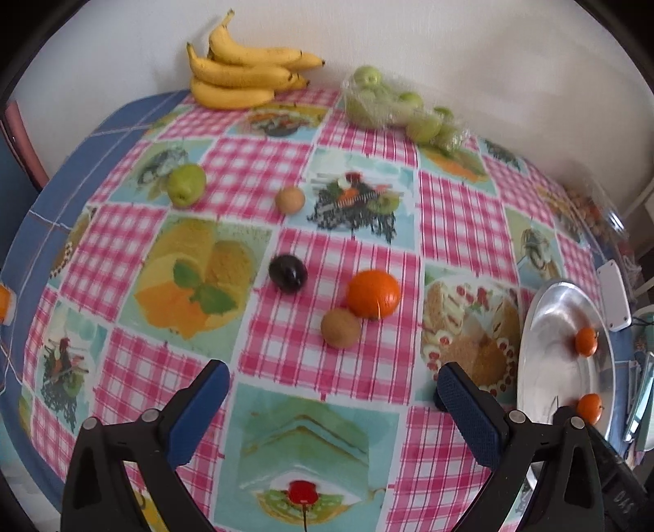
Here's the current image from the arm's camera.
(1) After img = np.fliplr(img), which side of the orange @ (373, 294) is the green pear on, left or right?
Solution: right
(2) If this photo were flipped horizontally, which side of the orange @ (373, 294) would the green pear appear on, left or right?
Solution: right
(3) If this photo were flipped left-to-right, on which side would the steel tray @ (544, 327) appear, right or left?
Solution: left
